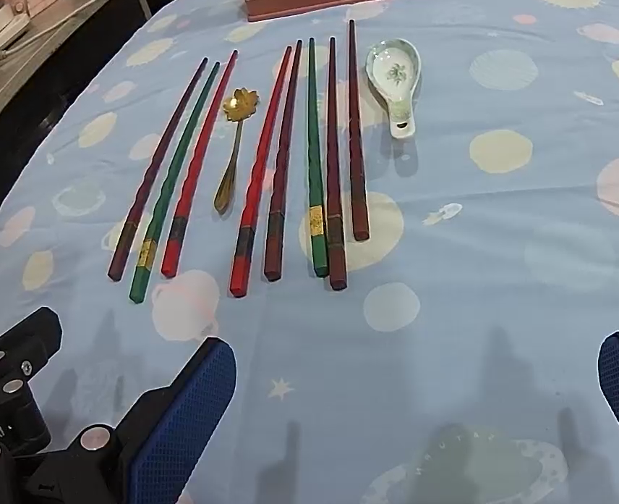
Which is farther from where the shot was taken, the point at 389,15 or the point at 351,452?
the point at 389,15

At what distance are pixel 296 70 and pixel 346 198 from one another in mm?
146

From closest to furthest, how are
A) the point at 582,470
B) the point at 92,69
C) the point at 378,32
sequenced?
the point at 582,470 → the point at 378,32 → the point at 92,69

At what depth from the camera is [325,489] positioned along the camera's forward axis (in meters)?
0.15

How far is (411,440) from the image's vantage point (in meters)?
0.16

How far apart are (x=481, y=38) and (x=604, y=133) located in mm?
135

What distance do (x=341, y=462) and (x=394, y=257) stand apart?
9.6cm

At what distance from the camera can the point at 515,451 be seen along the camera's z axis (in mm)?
140

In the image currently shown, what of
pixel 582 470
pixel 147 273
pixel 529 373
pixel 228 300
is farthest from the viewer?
pixel 147 273

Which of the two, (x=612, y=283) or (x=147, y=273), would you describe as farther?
(x=147, y=273)

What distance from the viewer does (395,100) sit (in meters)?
0.26

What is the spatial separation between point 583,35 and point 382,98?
17.1cm

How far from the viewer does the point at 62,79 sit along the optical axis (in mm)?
620

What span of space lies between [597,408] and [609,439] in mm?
14

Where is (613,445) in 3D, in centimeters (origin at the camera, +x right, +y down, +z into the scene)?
(10.6, 7.6, 12.6)

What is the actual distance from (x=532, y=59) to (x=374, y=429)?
26.0cm

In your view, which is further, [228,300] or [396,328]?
[228,300]

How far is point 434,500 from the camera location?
5.53 inches

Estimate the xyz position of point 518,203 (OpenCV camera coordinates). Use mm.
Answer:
(101, -23, 201)

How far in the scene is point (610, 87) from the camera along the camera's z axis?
0.741 ft

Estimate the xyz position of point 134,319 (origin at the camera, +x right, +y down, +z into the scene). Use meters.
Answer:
(-0.098, 0.038, 0.233)

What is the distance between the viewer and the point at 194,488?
0.555ft

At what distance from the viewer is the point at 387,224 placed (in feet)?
0.72
